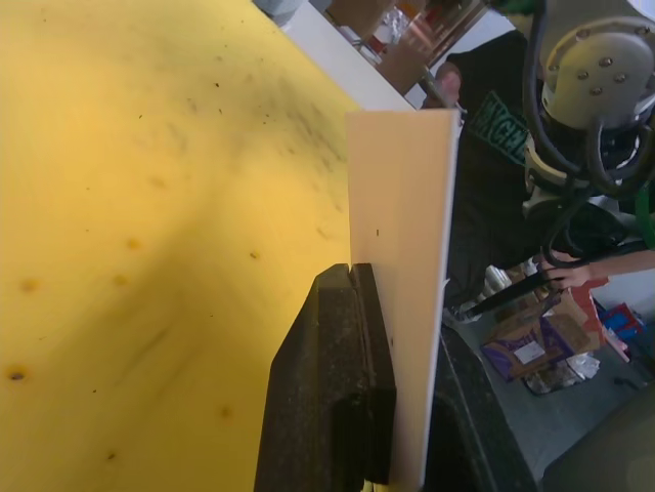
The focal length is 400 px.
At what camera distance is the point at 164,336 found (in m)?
0.120

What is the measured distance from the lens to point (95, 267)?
11.8cm

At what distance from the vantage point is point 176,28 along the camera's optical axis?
227 millimetres

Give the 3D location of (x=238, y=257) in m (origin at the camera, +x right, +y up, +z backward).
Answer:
(-0.035, -0.004, -0.160)

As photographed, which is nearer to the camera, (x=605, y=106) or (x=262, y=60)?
(x=605, y=106)

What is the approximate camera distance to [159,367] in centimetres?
11.4

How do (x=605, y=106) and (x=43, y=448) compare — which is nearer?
(x=43, y=448)

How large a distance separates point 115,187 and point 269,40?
8.60 inches

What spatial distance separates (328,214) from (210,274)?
3.67 inches

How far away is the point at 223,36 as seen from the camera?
0.262 meters

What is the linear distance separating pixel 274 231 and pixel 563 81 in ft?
0.555

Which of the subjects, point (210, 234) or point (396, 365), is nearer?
point (396, 365)

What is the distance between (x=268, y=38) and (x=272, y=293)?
234mm

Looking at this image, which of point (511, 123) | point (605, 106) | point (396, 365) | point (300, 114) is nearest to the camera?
point (396, 365)

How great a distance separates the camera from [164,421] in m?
0.106

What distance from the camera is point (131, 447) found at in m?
0.098

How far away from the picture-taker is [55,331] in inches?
4.01

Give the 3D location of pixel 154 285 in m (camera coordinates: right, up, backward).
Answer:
(-0.055, -0.012, -0.127)

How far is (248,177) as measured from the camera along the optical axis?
19.4 centimetres

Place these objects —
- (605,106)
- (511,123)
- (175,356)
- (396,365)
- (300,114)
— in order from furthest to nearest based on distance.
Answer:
(511,123) > (300,114) > (605,106) > (175,356) > (396,365)

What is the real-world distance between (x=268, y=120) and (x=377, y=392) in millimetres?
207

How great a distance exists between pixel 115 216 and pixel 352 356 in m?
0.105

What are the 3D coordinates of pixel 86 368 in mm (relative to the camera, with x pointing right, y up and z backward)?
(-61, -31, -102)
